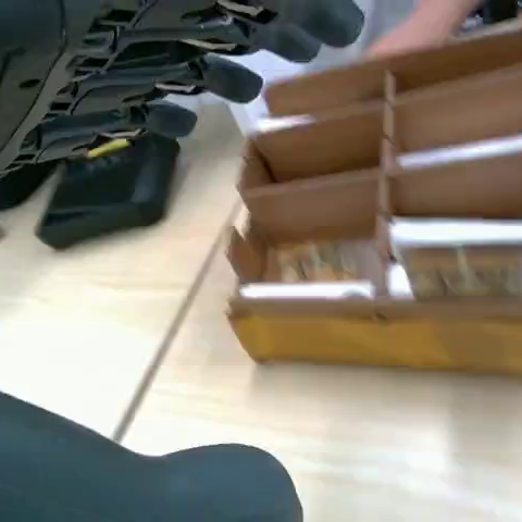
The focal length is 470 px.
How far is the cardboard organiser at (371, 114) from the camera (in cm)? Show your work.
Physical size ≈ 20.1 cm
Edges: (411, 53), (411, 367)
Size in the image = 367 - 53 = 314 px
Distance from the camera = focal length · physical size / size in the image = 470 · 20.1 / 314 = 30.1 cm
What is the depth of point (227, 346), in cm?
37.5
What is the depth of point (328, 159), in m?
0.342
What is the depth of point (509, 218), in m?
0.298
